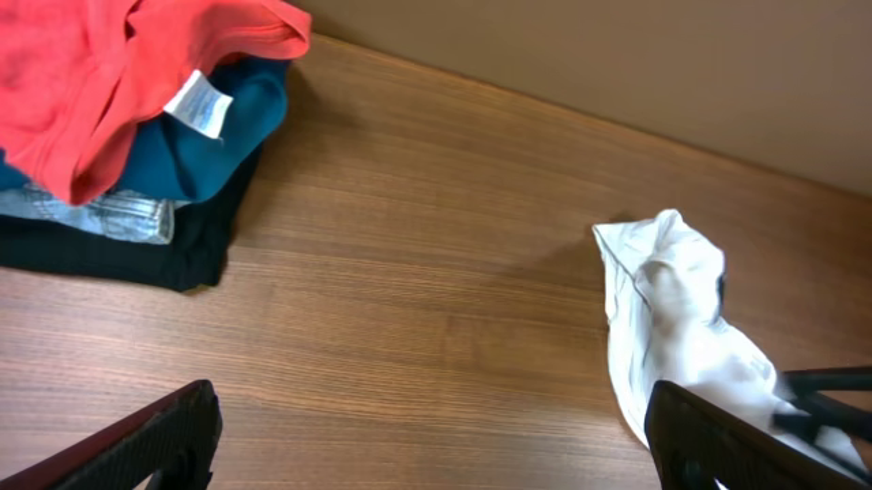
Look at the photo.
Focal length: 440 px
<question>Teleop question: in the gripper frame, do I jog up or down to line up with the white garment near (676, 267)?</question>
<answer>down</answer>
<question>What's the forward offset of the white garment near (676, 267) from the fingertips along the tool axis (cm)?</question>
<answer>about 29.2 cm</answer>
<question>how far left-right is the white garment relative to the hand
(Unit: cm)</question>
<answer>22.5 cm right</answer>
